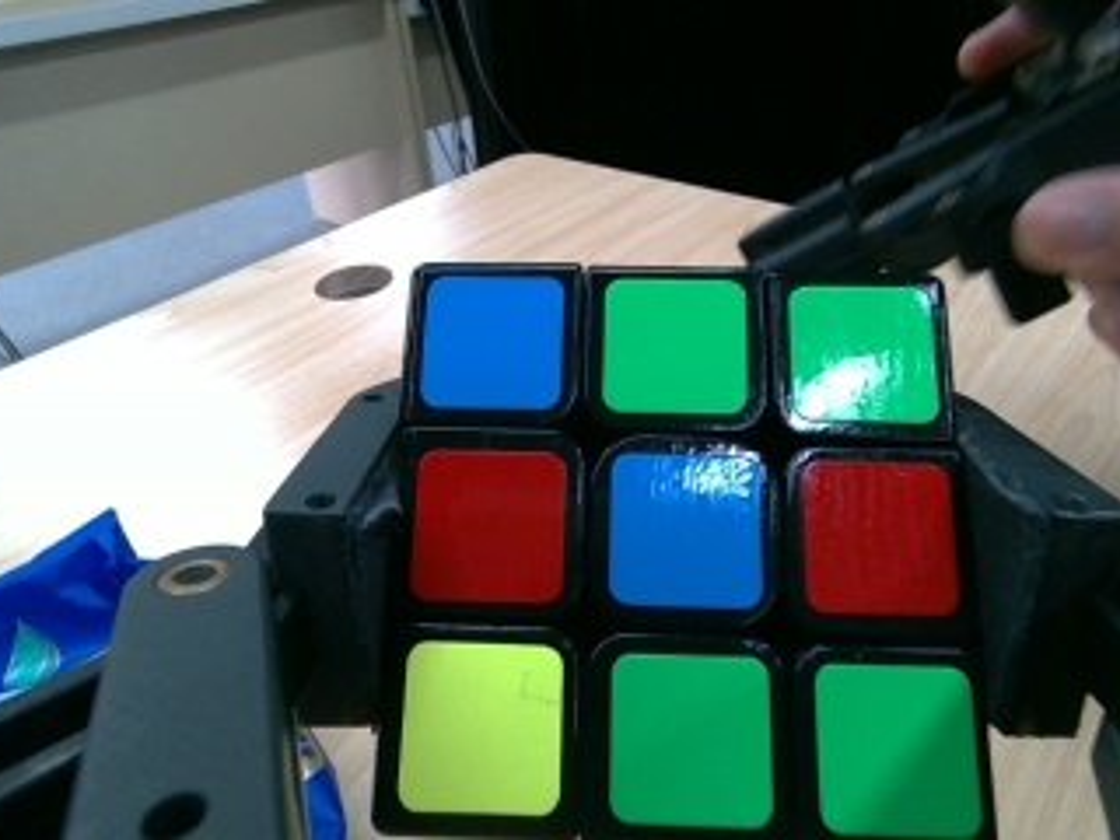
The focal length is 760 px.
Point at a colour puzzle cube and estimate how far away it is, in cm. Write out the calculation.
Position in the image: (684, 666)
Edges: (407, 549), (964, 549)
Apparent size = 964 − 407 = 557 px
Actual size ≈ 6.2 cm
Depth = focal length × actual size ÷ apparent size = 760 × 6.2 ÷ 557 = 8.5 cm
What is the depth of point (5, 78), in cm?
123.5
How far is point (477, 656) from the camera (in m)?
0.083
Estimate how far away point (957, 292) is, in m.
0.423
